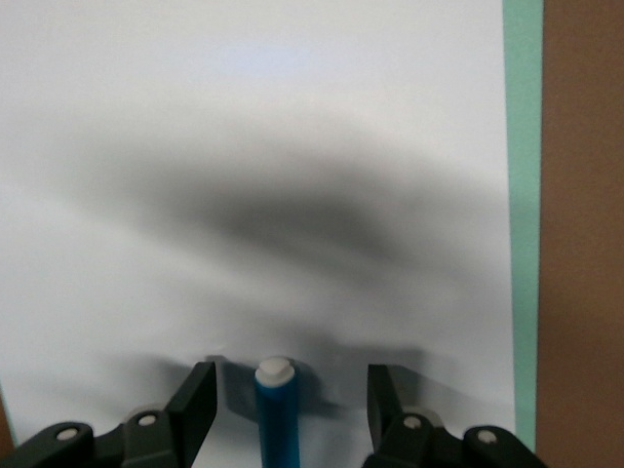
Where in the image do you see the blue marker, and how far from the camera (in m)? <278, 424>, 0.151 metres
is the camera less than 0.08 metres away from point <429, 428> Nope
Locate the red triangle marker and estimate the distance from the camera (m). Not in frame
